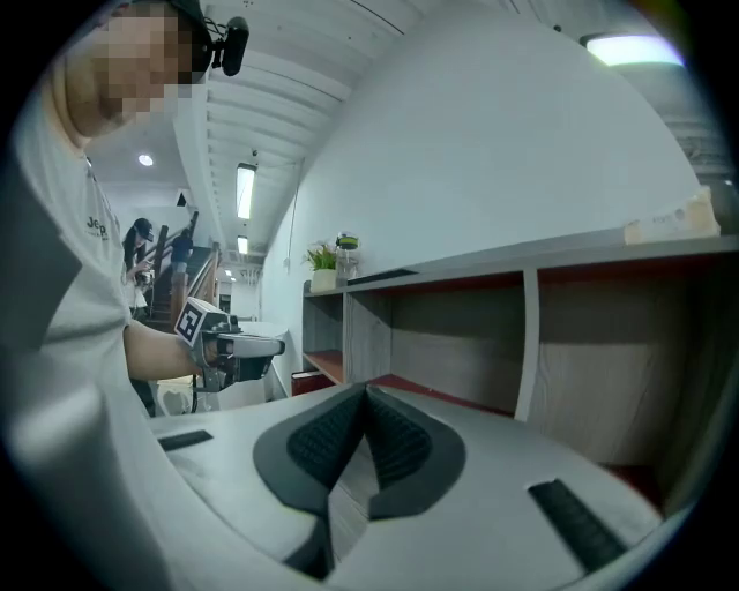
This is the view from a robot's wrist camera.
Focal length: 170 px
| the surface at x=515, y=314 camera depth | 8.4 in |
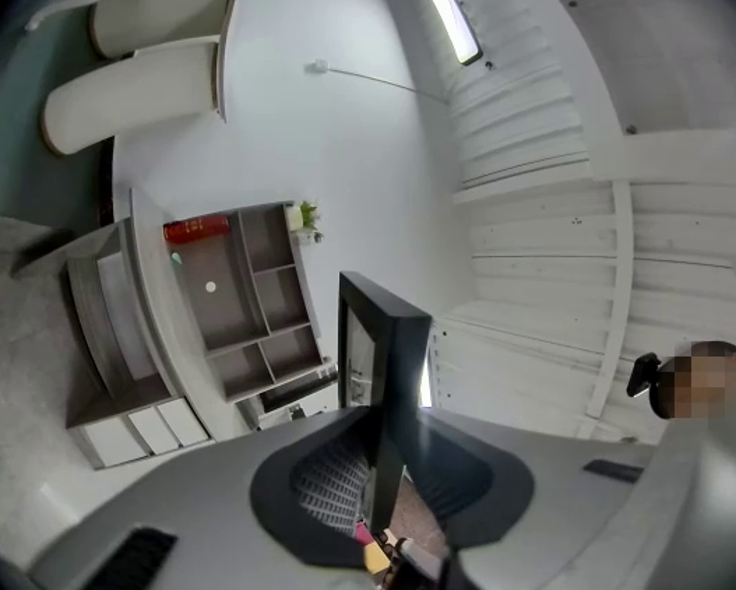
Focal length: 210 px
| the surface at x=228, y=288 camera depth | 36.9 in |
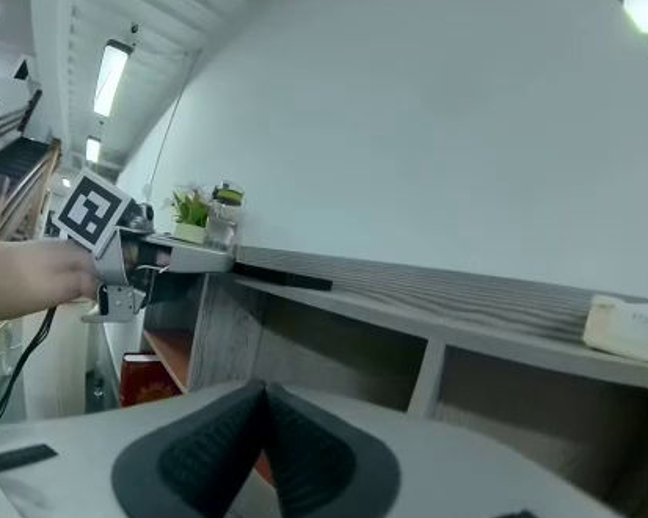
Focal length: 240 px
| the surface at x=369, y=286 camera depth | 12.2 in |
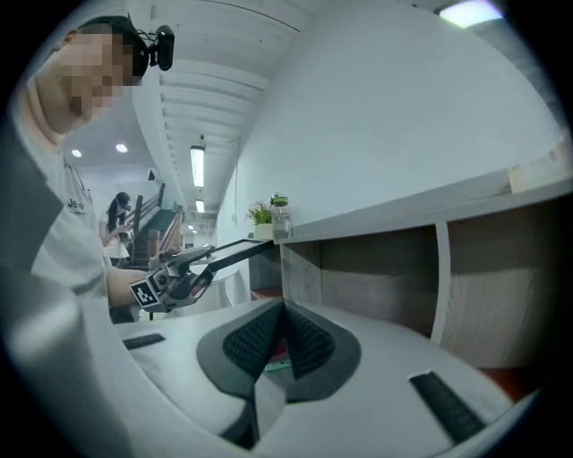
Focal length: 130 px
| the surface at x=386, y=205 camera depth | 9.1 in |
